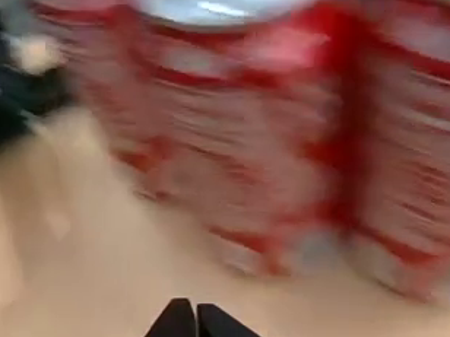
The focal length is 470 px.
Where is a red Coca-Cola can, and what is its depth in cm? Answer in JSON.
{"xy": [243, 32], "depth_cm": 11.7}
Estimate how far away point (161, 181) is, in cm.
22.6
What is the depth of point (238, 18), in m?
0.115
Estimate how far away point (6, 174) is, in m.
0.525
